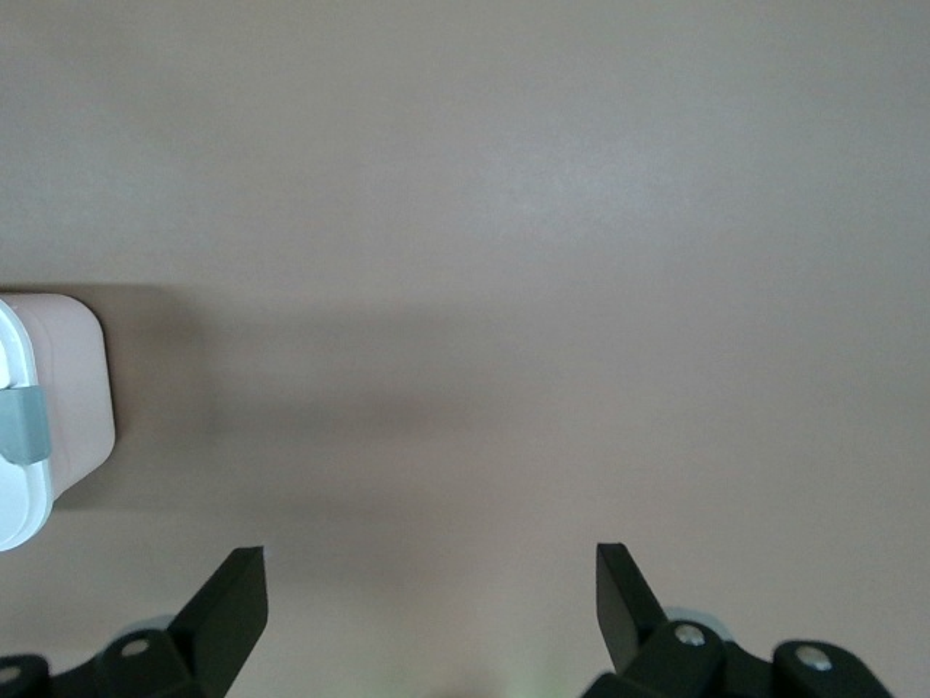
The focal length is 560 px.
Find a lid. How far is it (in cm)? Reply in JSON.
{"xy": [26, 498], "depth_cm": 47.7}
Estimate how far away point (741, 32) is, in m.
0.524
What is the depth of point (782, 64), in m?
0.528
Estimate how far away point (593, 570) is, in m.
0.638
